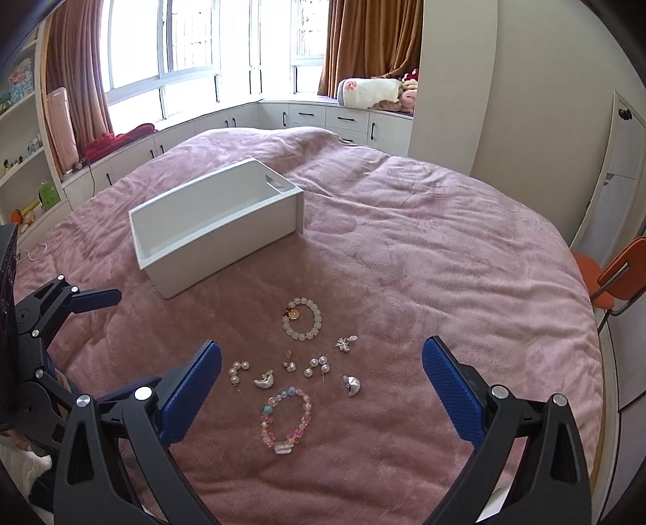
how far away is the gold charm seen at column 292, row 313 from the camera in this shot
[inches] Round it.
14 inches
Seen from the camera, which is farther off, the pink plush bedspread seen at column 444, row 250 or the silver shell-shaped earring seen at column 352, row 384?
The pink plush bedspread
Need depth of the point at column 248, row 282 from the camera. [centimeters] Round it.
39 centimeters
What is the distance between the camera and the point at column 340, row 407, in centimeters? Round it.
27 centimeters
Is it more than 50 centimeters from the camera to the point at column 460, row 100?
Yes
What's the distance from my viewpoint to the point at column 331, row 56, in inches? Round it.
63 inches
